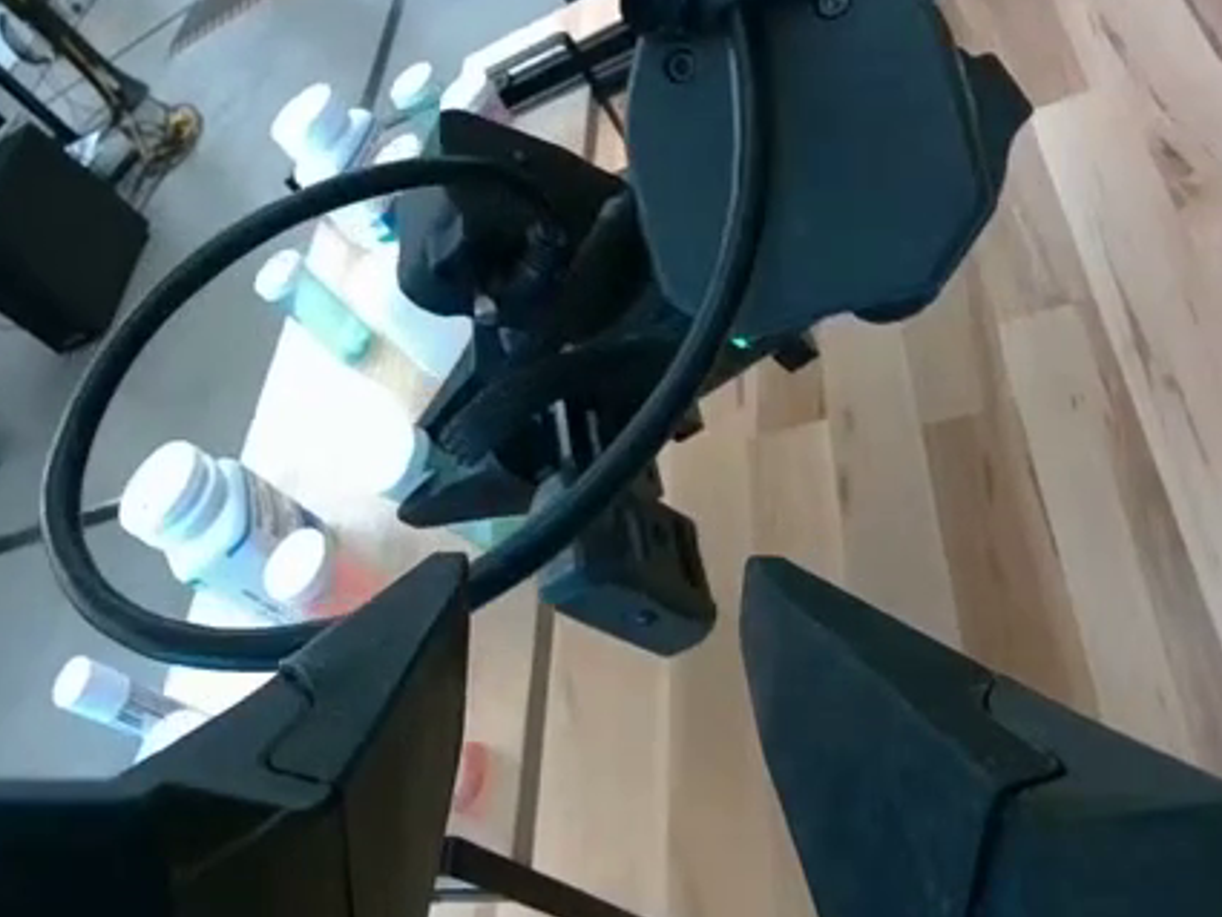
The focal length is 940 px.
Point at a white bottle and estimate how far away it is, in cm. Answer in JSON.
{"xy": [202, 507], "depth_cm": 34.3}
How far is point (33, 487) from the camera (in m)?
2.791
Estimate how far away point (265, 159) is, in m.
3.270
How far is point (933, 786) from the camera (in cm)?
6.6
